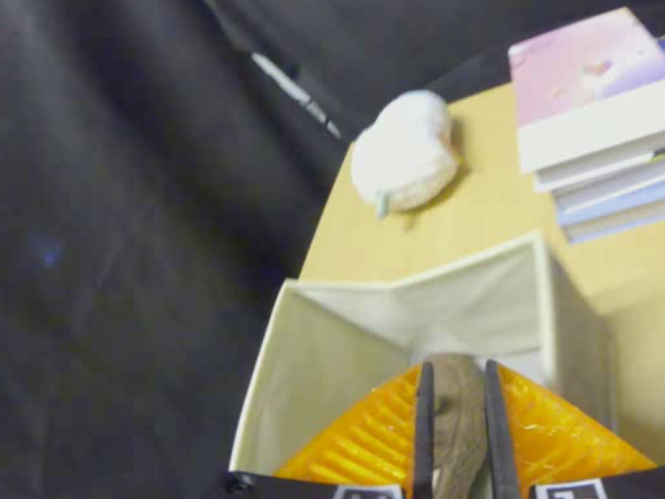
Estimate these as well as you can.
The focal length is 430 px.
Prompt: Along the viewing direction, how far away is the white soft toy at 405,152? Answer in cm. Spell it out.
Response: Forty-six centimetres.

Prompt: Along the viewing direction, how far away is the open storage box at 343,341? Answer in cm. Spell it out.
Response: Thirty-one centimetres.

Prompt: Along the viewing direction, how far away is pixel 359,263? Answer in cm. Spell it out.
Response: Fifty-four centimetres.

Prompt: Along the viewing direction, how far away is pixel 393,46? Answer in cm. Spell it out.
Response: Sixty-six centimetres.

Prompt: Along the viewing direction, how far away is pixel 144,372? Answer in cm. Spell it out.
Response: Fifty-three centimetres.

